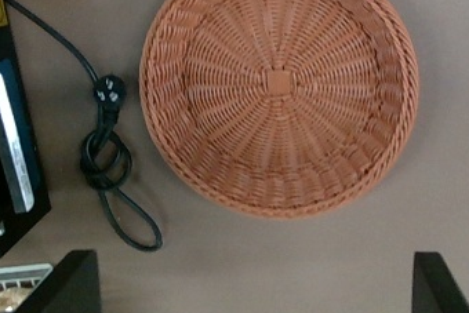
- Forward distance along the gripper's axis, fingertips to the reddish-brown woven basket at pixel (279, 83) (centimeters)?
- ~43.8 cm.
